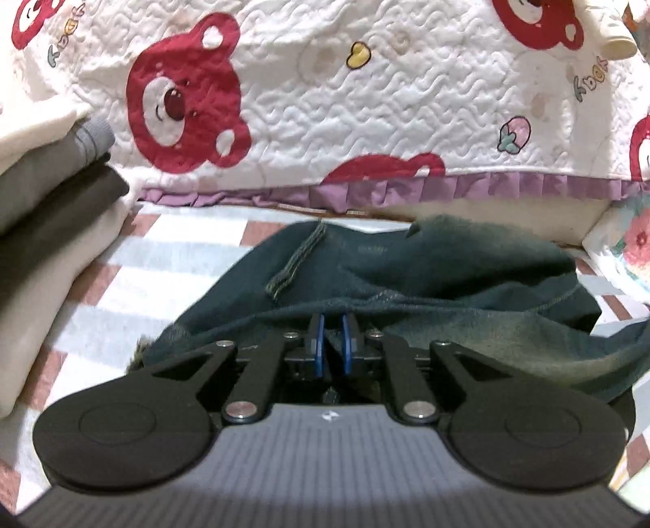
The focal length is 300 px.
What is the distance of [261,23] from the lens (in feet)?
1.073

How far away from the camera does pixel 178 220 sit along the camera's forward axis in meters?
0.407

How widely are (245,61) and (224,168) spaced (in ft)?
0.559

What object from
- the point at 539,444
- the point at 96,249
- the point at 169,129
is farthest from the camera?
the point at 169,129

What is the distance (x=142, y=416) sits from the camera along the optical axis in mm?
52

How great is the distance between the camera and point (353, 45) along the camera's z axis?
350 mm

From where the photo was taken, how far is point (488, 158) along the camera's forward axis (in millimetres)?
435

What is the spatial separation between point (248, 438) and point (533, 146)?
57.5 cm

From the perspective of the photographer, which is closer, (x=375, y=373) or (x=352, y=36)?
(x=375, y=373)

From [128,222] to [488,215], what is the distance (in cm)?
60.0

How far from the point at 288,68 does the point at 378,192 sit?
23.5 cm

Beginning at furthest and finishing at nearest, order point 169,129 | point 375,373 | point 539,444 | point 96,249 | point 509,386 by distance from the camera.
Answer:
point 169,129 → point 96,249 → point 375,373 → point 509,386 → point 539,444

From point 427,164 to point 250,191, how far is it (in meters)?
0.285

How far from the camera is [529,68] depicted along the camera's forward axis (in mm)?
348

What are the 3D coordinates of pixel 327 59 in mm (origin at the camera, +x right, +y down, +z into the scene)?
(-1, -279, 362)

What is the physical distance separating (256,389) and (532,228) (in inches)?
24.22

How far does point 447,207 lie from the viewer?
1.587ft

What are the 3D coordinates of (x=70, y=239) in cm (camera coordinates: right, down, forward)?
(-27.8, -2.0, 24.0)

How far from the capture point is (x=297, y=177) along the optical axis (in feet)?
1.489

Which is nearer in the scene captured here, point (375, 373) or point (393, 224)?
point (375, 373)

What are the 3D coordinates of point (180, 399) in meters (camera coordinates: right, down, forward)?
(-0.035, 0.033, 0.060)

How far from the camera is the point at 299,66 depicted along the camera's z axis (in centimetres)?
36.6
